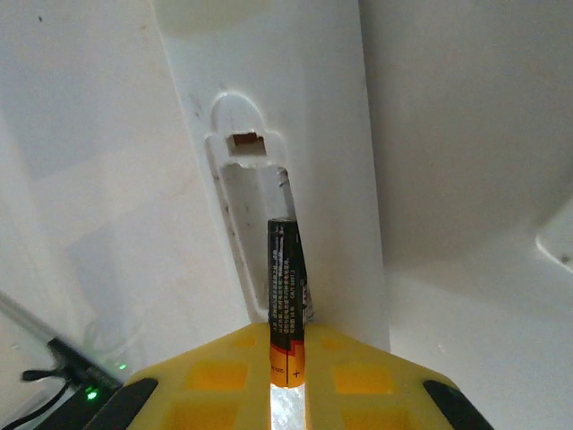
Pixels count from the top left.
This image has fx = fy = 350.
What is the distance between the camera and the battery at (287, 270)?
8.8 centimeters
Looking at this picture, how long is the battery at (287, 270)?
4.4 centimeters
